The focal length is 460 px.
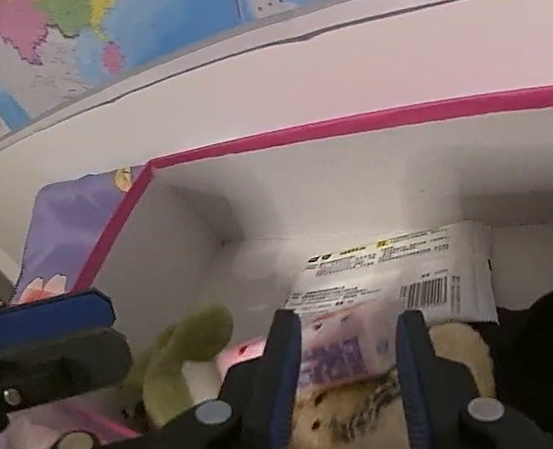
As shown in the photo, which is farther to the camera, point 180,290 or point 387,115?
point 180,290

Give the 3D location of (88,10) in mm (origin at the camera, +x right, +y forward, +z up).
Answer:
(-171, 347, 182)

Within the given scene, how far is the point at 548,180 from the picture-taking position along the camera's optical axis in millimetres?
203

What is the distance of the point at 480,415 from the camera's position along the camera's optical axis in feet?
0.237

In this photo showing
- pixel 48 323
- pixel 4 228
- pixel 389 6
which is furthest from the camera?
pixel 4 228

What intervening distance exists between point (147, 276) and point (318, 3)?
0.215 m

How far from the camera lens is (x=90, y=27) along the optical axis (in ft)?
1.190

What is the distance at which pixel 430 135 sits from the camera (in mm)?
212

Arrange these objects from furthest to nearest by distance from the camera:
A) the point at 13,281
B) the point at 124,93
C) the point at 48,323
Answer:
the point at 13,281, the point at 124,93, the point at 48,323

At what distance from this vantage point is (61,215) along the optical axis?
60.1cm

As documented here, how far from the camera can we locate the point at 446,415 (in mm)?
76

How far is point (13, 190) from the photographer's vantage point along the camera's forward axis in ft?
2.694

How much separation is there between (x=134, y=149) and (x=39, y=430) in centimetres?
34.6

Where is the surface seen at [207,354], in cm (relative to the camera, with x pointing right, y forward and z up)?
(-3.3, 20.3, -5.9)

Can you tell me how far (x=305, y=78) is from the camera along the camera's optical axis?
0.303 m

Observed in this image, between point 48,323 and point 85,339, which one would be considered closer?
point 85,339

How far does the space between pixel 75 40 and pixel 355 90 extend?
0.916 feet

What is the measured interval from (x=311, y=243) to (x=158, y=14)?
0.683 feet

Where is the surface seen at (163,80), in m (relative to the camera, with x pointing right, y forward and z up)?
(-0.100, 0.373, 0.122)

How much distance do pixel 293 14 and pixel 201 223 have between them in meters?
0.175

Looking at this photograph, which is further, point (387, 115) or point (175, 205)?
point (175, 205)

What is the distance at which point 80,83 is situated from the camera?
0.435 m

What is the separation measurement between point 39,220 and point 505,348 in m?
0.649
